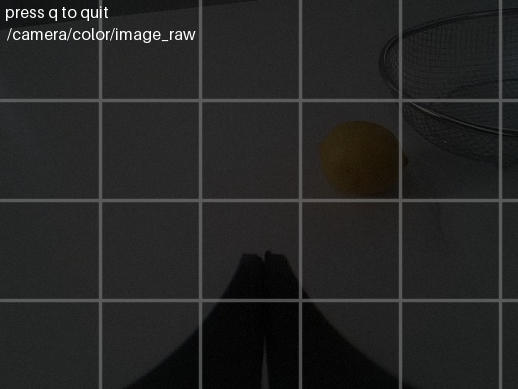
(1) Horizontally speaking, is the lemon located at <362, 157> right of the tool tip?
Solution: yes
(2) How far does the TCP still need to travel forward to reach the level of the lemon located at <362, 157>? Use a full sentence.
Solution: Along where the gripper points, the separation between its tips and the lemon located at <362, 157> is 6.5 inches.
